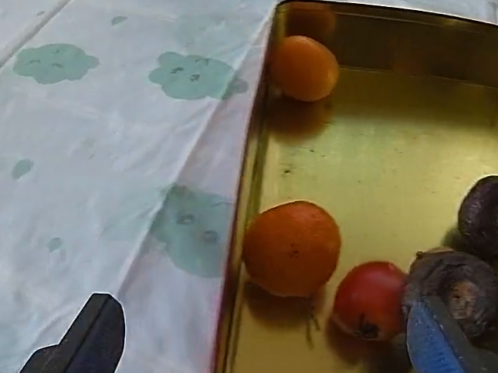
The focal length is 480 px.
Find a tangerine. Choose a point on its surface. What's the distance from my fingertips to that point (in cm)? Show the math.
Where the fingertips would meet: pixel (262, 298), depth ~ 13.1 cm
Tangerine: pixel (293, 242), depth ~ 17.2 cm
Ahead = object depth - fingertip depth = 17.2 - 13.1 = 4.1 cm
Right of the fingertips ~ 1.1 cm
Down from the fingertips ~ -1.0 cm
Straight-line distance = sqrt(ahead**2 + right**2 + down**2) = sqrt(4.1**2 + 1.1**2 + (-1.0)**2) = 4.4 cm
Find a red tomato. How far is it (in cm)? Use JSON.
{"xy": [370, 291], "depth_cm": 17.0}
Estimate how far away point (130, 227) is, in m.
0.218
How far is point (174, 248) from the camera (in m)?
0.211
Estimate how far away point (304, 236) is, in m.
0.173
